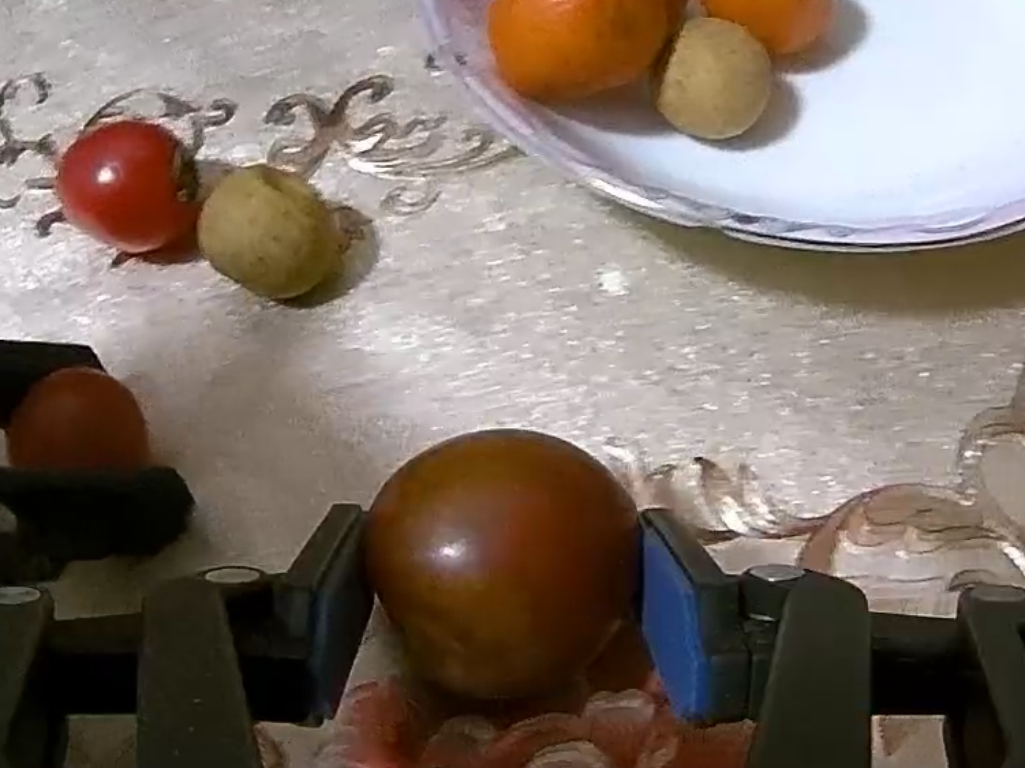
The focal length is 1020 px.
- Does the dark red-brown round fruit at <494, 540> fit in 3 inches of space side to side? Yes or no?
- yes
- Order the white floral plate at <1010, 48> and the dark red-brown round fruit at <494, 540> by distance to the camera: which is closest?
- the dark red-brown round fruit
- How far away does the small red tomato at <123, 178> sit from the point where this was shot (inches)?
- around 8.0 inches
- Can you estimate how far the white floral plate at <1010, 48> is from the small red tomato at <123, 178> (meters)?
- around 0.202 meters
